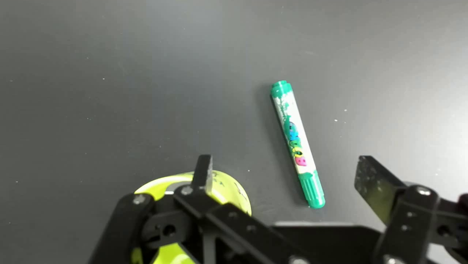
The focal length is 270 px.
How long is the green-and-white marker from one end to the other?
12.1 centimetres
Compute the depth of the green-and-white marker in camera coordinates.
24.4 centimetres
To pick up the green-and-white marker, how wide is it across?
1.9 centimetres
